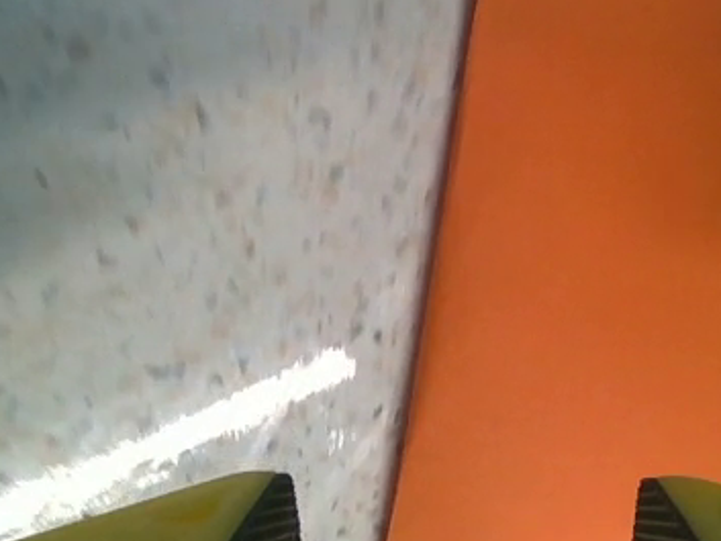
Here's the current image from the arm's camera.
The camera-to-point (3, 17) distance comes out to 11.4cm.
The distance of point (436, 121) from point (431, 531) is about 9.2cm.
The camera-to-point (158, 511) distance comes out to 8.3cm.
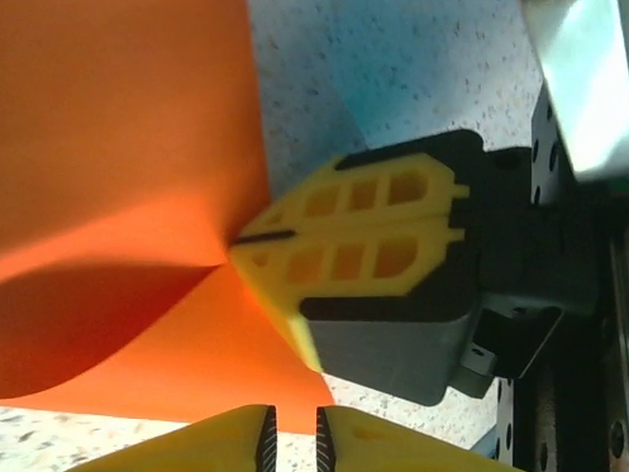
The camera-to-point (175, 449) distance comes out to 6.9cm.
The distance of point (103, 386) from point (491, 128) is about 17.9cm.
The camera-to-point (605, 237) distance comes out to 10.1cm.
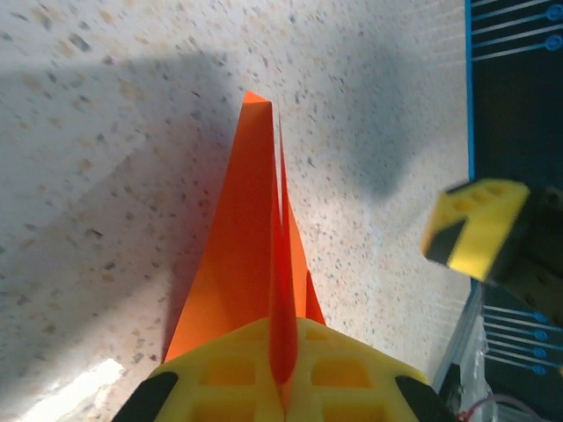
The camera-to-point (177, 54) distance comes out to 11.4cm.
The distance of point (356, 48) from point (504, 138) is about 43.6cm.
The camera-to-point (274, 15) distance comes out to 15.2cm.
